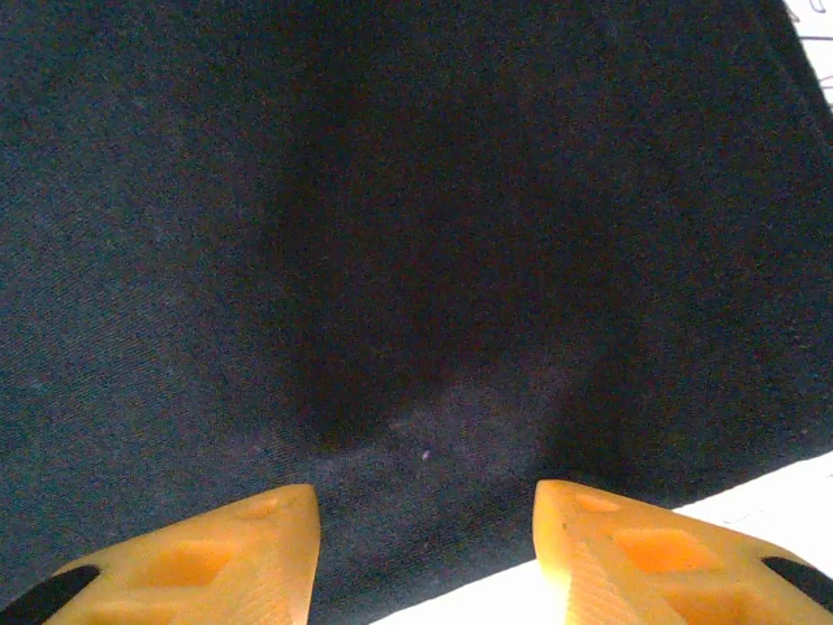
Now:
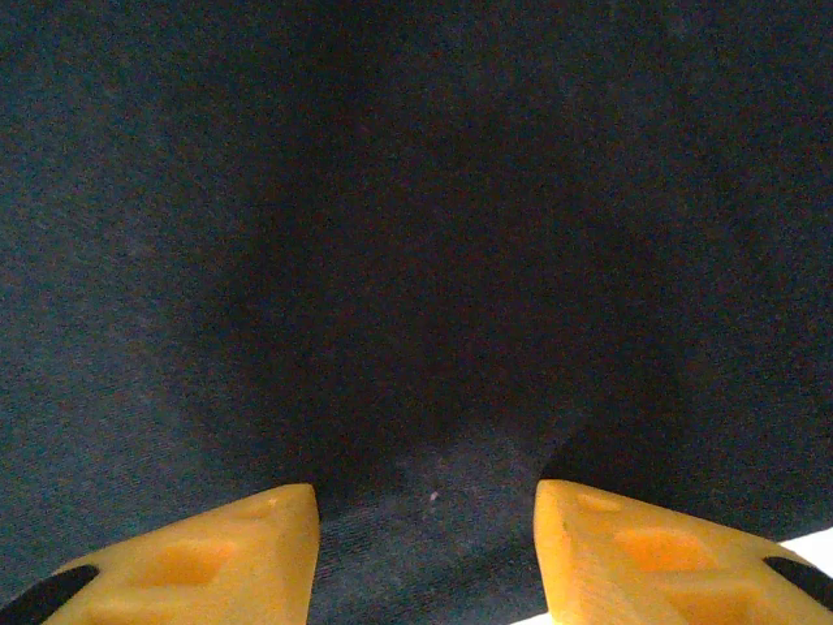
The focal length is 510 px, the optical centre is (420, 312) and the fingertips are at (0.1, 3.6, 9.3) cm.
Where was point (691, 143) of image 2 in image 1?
[632, 130]
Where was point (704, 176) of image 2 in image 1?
[644, 155]
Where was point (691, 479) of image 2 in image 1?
[655, 431]
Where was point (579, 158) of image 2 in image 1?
[537, 145]
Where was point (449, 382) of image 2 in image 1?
[436, 348]
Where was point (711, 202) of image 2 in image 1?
[650, 176]
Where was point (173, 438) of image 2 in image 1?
[196, 404]
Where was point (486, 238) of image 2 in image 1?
[461, 217]
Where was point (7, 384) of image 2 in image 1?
[47, 362]
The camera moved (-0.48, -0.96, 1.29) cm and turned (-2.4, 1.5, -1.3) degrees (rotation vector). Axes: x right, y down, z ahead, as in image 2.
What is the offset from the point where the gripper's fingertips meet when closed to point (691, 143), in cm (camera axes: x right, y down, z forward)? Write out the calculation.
Same point in image 1: (632, 130)
Lens distortion: small
Corrected for the turn = (632, 130) rotated by (2.4, -1.5, 1.3) degrees = (624, 112)
Disparity in x = 624 - 691 = -67 px
Pixels from centre = 624 - 420 = 204 px
Depth = (focal length · move right - pixels from centre · move ahead) / disparity = (510 · (-0.48) - 204 · 1.29) / (-67) = (-244.8 - 263.16) / (-67) = -507.96 / (-67) = 7.6 cm
Right of the camera = (x - centre x) · depth / focal length = (691 - 420) · 7.6 / 510 = 4.0 cm
Down from the camera = (y - centre y) · depth / focal length = (143 - 312) · 7.6 / 510 = -2.5 cm
From the fingertips = (right, down, depth) - fingertips = (4.0, -2.5, 7.6) - (0.1, 3.6, 9.3) = (3.9, -6.1, -1.7) cm
Between the fingers? no
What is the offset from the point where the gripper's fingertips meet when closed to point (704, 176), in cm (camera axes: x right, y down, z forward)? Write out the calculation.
Same point in image 1: (644, 155)
Lens distortion: small
Corrected for the turn = (644, 155) rotated by (2.4, -1.5, 1.3) degrees = (635, 138)
Disparity in x = 635 - 704 = -69 px
Pixels from centre = 635 - 420 = 215 px
Depth = (focal length · move right - pixels from centre · move ahead) / disparity = (510 · (-0.48) - 215 · 1.29) / (-69) = (-244.8 - 277.35) / (-69) = -522.15 / (-69) = 7.6 cm
Right of the camera = (x - centre x) · depth / focal length = (704 - 420) · 7.6 / 510 = 4.2 cm
Down from the camera = (y - centre y) · depth / focal length = (176 - 312) · 7.6 / 510 = -2.0 cm
From the fingertips = (right, down, depth) - fingertips = (4.2, -2.0, 7.6) - (0.1, 3.6, 9.3) = (4.1, -5.6, -1.7) cm
Between the fingers? no
